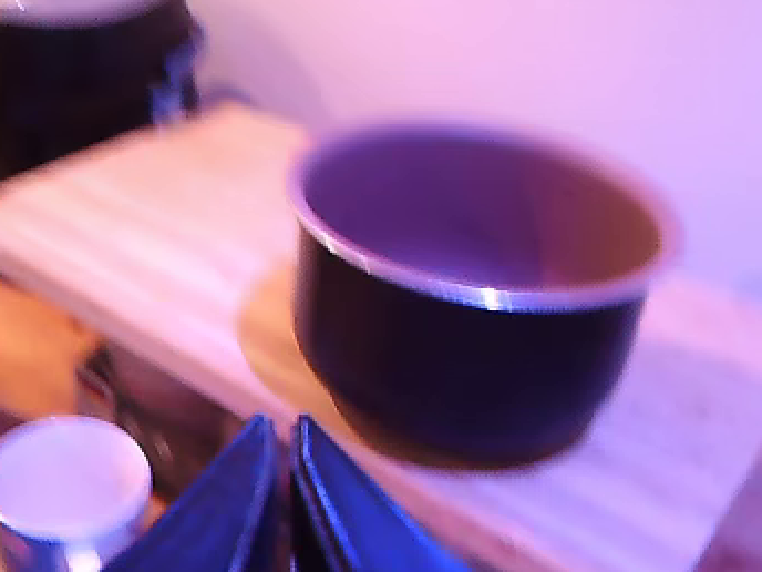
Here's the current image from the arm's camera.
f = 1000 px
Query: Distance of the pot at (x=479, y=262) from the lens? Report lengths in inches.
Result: 22.0 in
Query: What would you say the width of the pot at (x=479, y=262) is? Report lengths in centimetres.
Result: 15.4 cm
